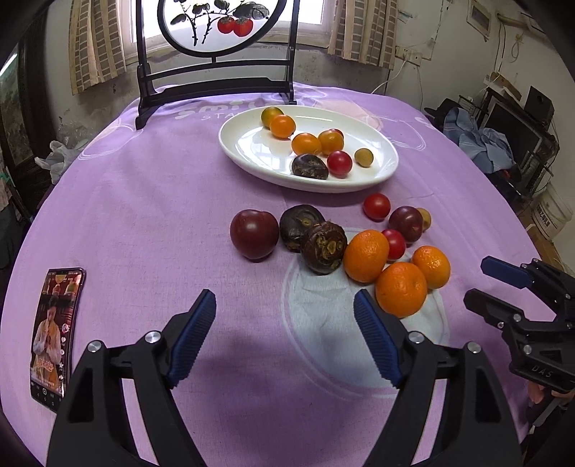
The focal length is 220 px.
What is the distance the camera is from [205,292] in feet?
0.35

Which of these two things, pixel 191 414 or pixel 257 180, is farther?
pixel 257 180

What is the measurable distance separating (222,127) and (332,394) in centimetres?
32.6

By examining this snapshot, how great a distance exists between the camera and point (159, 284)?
0.17 metres

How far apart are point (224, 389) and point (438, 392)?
0.17 meters

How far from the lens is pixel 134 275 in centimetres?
16.7

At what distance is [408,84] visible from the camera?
35.78 inches

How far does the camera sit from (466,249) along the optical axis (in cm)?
21.5

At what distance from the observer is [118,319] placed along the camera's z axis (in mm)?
140

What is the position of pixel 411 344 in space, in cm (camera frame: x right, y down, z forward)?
(4.8, 4.1, 6.6)

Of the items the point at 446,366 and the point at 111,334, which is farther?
the point at 111,334

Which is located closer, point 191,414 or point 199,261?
point 191,414

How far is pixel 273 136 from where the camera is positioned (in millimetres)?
322

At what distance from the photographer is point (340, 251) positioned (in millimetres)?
176

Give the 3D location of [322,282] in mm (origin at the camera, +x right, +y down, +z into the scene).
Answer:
(32, 39, 181)

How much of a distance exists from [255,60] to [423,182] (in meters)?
0.42

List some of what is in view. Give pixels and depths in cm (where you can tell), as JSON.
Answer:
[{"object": "white plate", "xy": [248, 151], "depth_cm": 28.8}, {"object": "dark plum", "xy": [255, 234], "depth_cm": 17.0}, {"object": "phone", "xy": [54, 334]}, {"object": "dark brown passion fruit", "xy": [309, 167], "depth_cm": 23.1}]

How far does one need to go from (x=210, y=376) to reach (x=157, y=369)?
0.299ft
